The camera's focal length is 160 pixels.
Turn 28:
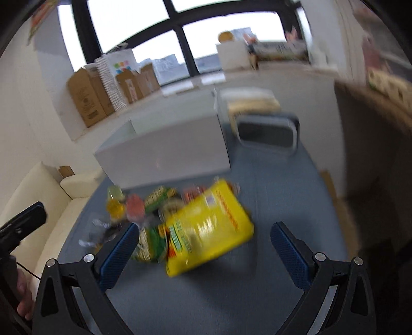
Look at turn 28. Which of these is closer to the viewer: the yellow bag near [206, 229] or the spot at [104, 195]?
The yellow bag near [206, 229] is closest.
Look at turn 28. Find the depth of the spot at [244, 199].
I'd estimate 23.7 cm.
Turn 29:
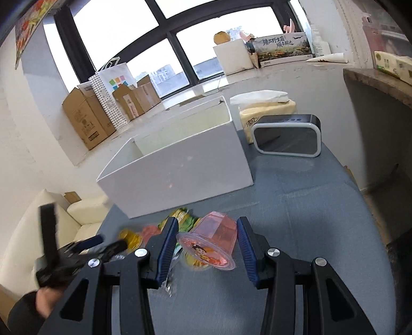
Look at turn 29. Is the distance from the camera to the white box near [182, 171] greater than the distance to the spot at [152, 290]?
yes
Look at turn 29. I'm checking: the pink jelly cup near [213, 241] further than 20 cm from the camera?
no
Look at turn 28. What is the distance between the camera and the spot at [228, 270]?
Approximately 16.4 cm.
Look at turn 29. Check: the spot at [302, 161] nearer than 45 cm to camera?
yes
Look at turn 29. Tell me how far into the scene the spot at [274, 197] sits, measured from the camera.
Maybe 22.9 cm.
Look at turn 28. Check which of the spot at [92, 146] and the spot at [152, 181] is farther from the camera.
The spot at [92, 146] is deeper.
